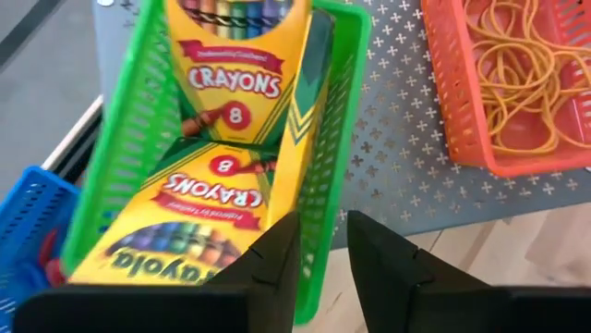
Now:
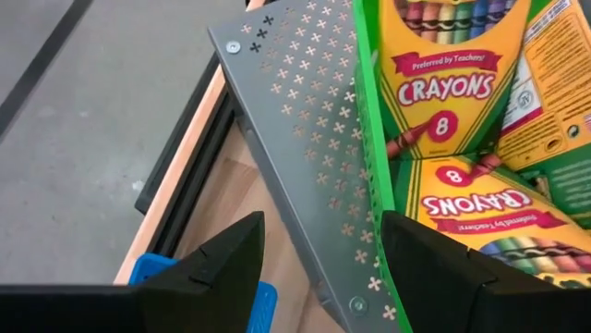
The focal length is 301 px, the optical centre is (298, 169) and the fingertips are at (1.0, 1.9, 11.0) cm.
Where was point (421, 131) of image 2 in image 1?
[216, 116]
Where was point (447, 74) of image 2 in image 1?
[233, 67]
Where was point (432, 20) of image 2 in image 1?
[210, 13]
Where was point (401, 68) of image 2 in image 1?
[188, 53]
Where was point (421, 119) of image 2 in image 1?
[214, 104]
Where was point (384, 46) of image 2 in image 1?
[171, 29]
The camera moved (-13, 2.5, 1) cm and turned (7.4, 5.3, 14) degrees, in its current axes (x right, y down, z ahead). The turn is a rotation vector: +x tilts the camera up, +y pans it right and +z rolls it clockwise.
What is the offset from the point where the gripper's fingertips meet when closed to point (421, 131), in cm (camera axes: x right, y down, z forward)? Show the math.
Same point in image 1: (216, 116)
Lens distortion: small
Corrected for the turn = (216, 116) rotated by (-7.4, -5.3, -14) degrees = (180, 179)
Parallax in x = 180 − 421 = -241 px
Pixels from centre = 180 − 298 = -118 px
Depth = (focal length × move right − pixels from centre × move ahead) / parallax = (301 × (-13) − (-118) × 1) / (-241) = (-3913 − (-118)) / (-241) = -3795 / (-241) = 15.7 cm
Right of the camera = (x − centre x) × depth / focal length = (421 − 298) × 15.7 / 301 = 6.4 cm
Down from the camera = (y − centre y) × depth / focal length = (131 − 169) × 15.7 / 301 = -2.0 cm
From the fingertips = (right, down, depth) − fingertips = (6.4, -2.0, 15.7) − (1.0, 1.9, 11.0) = (5.4, -3.9, 4.7) cm
Between the fingers? no
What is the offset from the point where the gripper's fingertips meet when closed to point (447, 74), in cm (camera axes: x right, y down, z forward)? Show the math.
Same point in image 1: (233, 67)
Lens distortion: small
Corrected for the turn = (233, 67) rotated by (-7.4, -5.3, -14) degrees = (188, 128)
Parallax in x = 188 − 447 = -259 px
Pixels from centre = 188 − 298 = -110 px
Depth = (focal length × move right − pixels from centre × move ahead) / parallax = (301 × (-13) − (-110) × 1) / (-259) = (-3913 − (-110)) / (-259) = -3803 / (-259) = 14.7 cm
Right of the camera = (x − centre x) × depth / focal length = (447 − 298) × 14.7 / 301 = 7.3 cm
Down from the camera = (y − centre y) × depth / focal length = (74 − 169) × 14.7 / 301 = -4.6 cm
From the fingertips = (right, down, depth) − fingertips = (7.3, -4.6, 14.7) − (1.0, 1.9, 11.0) = (6.3, -6.5, 3.7) cm
Between the fingers? no
